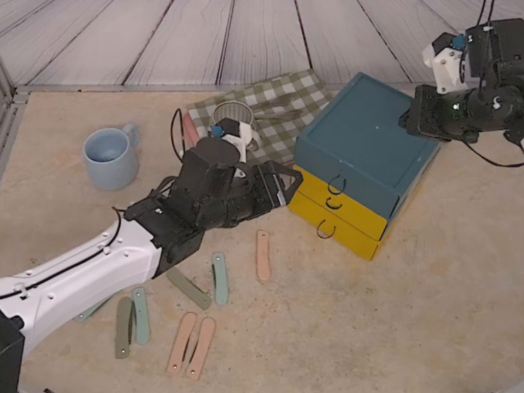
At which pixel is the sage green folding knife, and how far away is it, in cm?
(125, 307), 89.2 cm
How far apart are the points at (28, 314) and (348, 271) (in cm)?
63.4
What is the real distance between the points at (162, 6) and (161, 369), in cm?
69.9
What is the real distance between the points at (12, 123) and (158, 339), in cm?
62.1
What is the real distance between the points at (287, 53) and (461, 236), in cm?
52.9
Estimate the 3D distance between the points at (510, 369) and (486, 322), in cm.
7.6
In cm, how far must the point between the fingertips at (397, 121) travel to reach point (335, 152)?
10.5
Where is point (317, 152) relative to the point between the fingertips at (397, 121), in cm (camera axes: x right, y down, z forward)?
-11.3, 4.8, 4.1
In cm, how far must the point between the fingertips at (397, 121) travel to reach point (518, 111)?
25.9
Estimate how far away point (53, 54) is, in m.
1.20
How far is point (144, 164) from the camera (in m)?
1.10
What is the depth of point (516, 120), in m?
0.53
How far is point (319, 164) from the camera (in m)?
0.82
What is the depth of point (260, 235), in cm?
97.5
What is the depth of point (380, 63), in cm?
122.2
